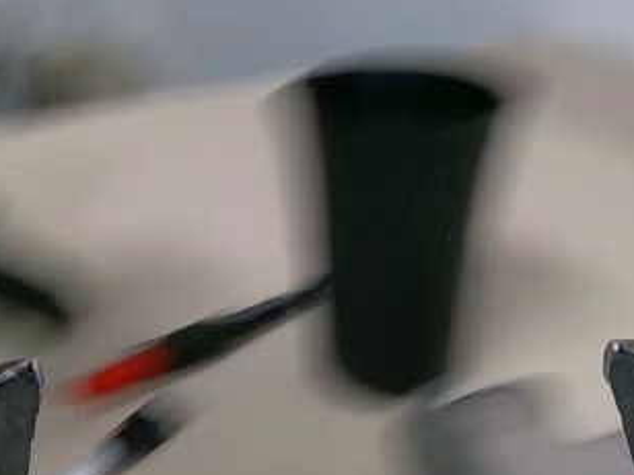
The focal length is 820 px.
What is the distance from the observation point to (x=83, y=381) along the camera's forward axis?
31.2cm

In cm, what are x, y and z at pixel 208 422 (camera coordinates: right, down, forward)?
(-3.9, 6.8, 29.1)

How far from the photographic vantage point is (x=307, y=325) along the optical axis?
346 millimetres

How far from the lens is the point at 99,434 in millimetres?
284

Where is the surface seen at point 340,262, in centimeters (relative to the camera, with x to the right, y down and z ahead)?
(0.8, 0.9, 28.6)

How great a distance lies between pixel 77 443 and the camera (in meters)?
0.28

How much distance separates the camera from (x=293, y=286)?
0.37 metres

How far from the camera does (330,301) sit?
30.1 centimetres

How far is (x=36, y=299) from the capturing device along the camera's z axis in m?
0.29

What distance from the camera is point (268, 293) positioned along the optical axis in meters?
0.37

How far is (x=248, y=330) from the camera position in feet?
1.12
